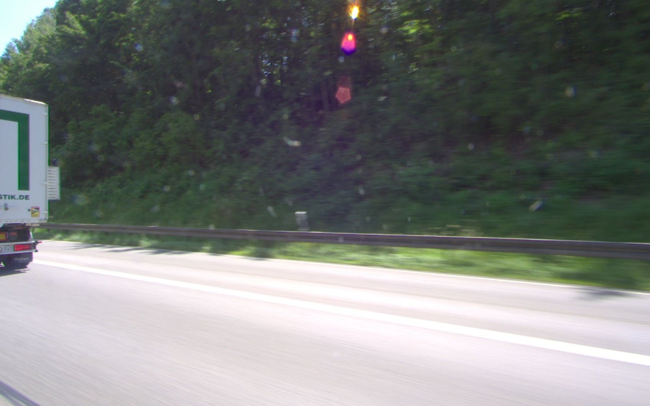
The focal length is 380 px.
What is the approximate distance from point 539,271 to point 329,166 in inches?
439

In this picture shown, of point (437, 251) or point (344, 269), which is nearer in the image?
point (344, 269)

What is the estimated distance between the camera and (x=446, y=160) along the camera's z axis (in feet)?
54.4

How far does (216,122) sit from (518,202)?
821 inches

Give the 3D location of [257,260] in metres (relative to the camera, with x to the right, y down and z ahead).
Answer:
(-1.94, 1.60, 10.92)

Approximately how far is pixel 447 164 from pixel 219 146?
1424 cm

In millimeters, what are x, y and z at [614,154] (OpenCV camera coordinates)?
(9084, -1471, 11821)

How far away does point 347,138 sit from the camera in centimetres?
2112

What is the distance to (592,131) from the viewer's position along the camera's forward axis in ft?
46.6

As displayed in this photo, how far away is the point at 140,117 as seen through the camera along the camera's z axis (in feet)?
97.3

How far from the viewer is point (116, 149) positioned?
98.3ft

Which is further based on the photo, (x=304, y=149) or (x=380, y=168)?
(x=304, y=149)

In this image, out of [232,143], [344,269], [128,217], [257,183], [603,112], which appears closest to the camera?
[344,269]

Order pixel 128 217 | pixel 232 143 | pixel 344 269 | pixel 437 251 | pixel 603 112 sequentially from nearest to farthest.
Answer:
pixel 344 269 → pixel 437 251 → pixel 603 112 → pixel 128 217 → pixel 232 143

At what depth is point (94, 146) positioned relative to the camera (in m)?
32.8

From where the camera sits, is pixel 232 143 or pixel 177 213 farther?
pixel 232 143

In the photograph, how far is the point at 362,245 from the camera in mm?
10373

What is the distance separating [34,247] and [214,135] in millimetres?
18676

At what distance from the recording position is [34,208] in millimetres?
8869

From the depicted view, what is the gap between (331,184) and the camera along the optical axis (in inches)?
665

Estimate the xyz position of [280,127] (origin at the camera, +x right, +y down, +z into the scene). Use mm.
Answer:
(-2927, -4845, 25254)

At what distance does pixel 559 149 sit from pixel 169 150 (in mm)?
23841

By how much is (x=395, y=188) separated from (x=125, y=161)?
81.7ft
